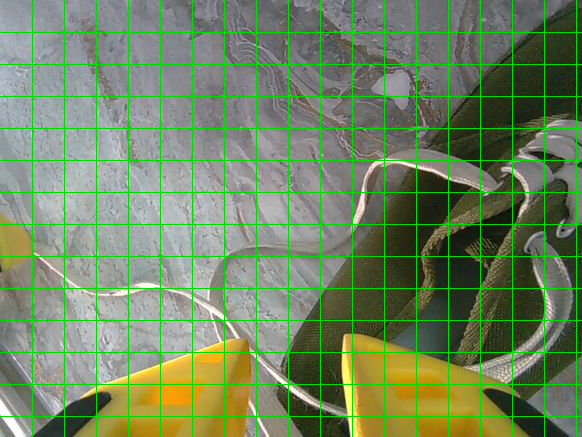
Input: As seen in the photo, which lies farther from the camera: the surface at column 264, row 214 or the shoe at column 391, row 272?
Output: My answer is the surface at column 264, row 214.
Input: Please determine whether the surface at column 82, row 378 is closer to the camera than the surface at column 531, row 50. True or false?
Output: false
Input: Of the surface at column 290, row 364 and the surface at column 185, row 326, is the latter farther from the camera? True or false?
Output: true
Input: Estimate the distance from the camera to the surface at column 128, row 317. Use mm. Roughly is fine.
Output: The depth is 224 mm.
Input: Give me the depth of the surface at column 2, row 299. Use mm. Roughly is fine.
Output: 257 mm or so.
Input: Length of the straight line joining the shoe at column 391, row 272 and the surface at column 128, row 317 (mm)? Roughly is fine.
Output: Looks like 171 mm.
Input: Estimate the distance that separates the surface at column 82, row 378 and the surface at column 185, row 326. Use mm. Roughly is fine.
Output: About 87 mm.
